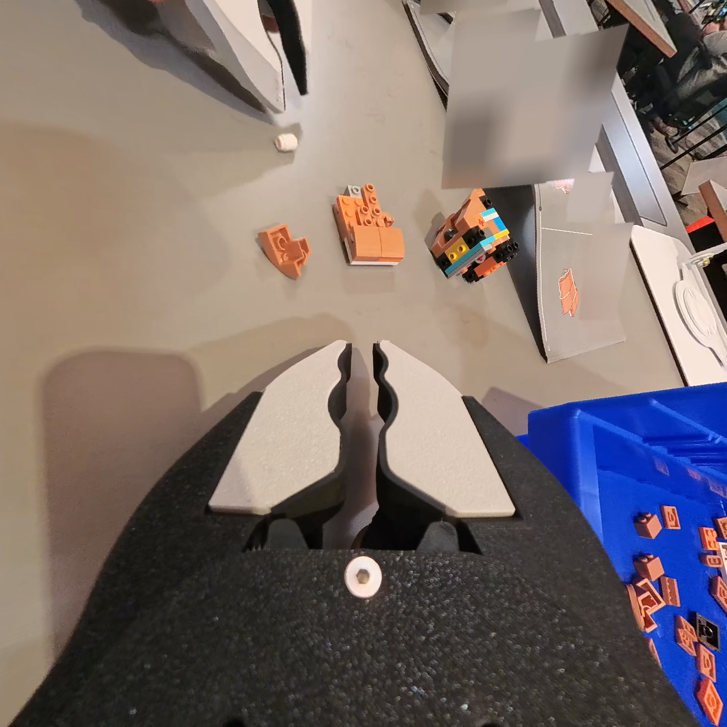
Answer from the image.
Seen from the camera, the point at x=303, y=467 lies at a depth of 7.2 centimeters.
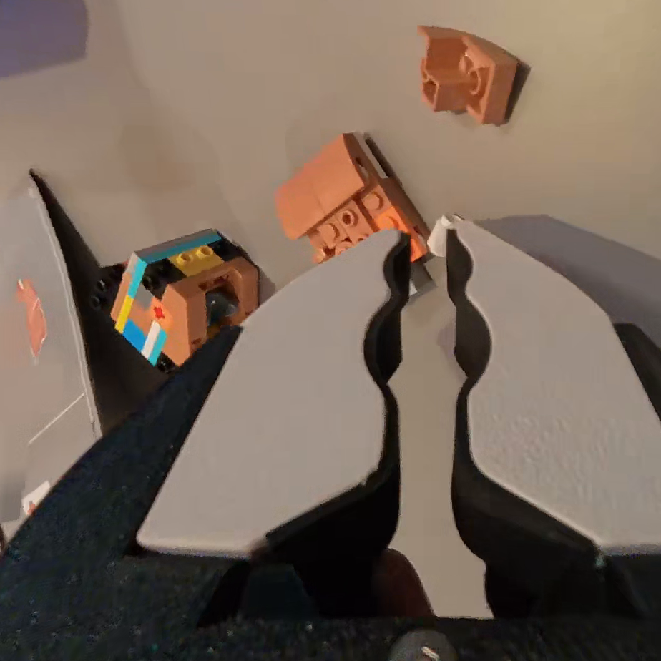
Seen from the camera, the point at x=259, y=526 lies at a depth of 7.0 centimeters.
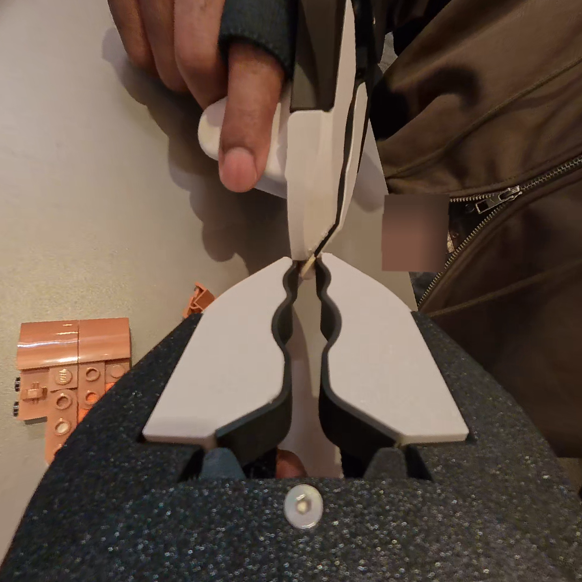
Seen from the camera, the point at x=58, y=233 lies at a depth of 13.9 centimeters.
